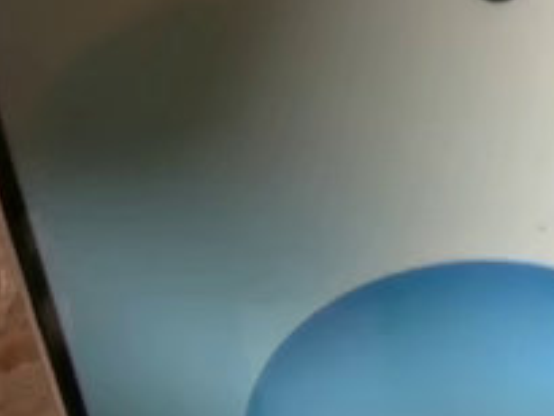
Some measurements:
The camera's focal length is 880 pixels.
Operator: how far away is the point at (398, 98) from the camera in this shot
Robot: Roughly 6.1 cm.
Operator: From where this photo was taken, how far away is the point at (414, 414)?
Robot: Depth: 7.0 cm.
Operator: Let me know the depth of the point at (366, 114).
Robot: 6.2 cm from the camera.
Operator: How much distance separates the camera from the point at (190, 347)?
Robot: Depth: 7.1 cm.
